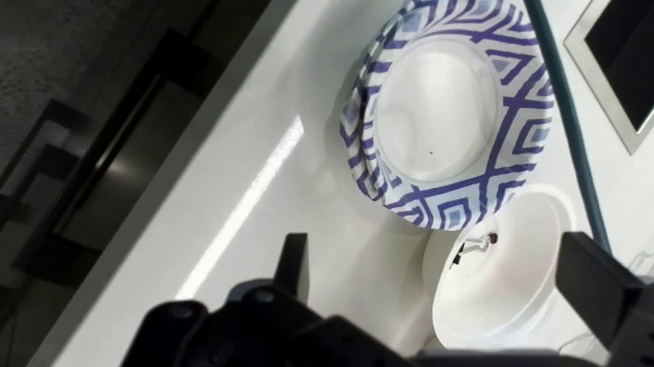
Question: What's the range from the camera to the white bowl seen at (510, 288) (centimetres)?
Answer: The white bowl seen at (510, 288) sits 42.3cm from the camera.

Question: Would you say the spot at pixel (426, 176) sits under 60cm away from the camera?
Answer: yes

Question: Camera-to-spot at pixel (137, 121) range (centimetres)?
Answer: The spot at pixel (137, 121) has a depth from the camera of 36.6cm.

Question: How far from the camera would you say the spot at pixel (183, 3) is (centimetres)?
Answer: The scene depth at the spot at pixel (183, 3) is 53.9cm.

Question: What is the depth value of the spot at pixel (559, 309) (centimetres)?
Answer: Along the camera's viewing axis, the spot at pixel (559, 309) is 52.5cm out.

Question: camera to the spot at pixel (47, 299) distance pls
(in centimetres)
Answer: The estimated depth of the spot at pixel (47, 299) from the camera is 38.7cm.

